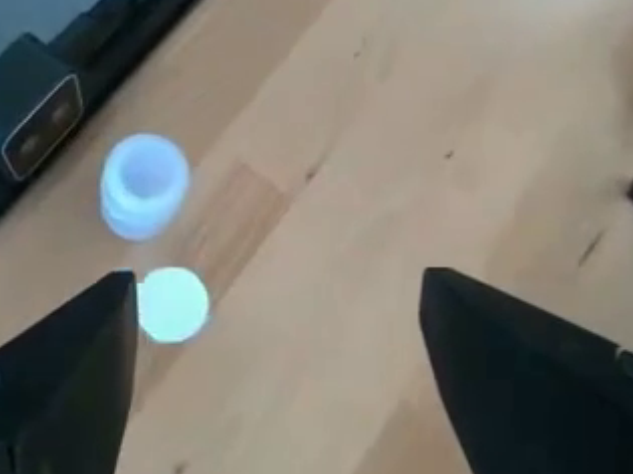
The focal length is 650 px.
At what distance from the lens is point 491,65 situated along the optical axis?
361 millimetres

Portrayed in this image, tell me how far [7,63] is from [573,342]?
0.22m

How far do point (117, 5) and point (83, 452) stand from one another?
0.26 meters

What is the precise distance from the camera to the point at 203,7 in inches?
12.50

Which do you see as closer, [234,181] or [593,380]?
[593,380]

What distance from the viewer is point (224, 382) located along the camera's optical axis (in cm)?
29.0

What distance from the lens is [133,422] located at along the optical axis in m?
0.28

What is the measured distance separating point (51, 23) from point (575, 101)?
0.96 meters

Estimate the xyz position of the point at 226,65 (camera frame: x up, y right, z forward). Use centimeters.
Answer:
(8.5, -4.5, 31.5)

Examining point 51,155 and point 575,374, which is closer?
point 575,374

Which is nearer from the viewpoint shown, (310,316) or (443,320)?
(443,320)

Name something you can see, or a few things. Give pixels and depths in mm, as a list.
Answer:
- white bottle (141, 179): 230 mm
- pale green bottle (171, 302): 227 mm

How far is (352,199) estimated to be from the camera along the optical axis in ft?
1.06

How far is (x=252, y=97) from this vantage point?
1.037 feet

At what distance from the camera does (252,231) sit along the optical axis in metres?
0.30

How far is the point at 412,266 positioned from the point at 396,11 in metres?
0.14

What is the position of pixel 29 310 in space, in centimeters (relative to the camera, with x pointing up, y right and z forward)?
(-3.2, -12.4, 27.0)

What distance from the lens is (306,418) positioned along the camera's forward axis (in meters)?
0.30
